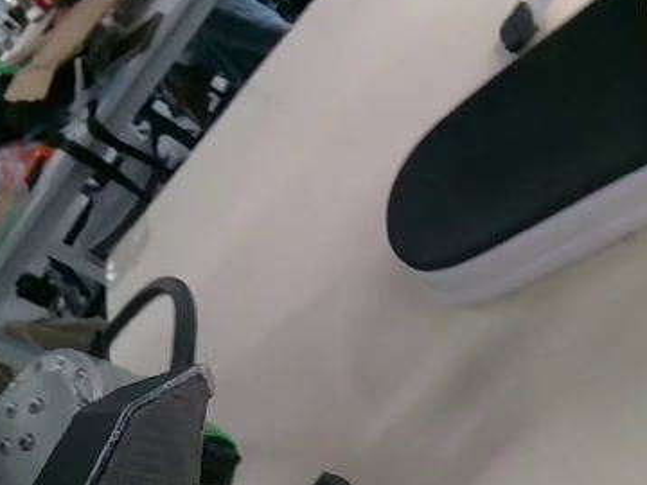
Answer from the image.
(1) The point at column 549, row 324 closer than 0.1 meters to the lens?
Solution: No.
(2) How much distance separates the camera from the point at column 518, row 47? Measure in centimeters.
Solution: Depth: 33.3 centimeters.
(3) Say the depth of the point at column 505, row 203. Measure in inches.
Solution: Around 9.4 inches.
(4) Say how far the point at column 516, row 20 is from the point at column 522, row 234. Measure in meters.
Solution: About 0.147 meters, straight-line.
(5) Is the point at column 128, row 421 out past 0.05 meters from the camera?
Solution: Yes.
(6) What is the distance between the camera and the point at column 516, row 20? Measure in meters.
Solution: It's about 0.331 meters away.
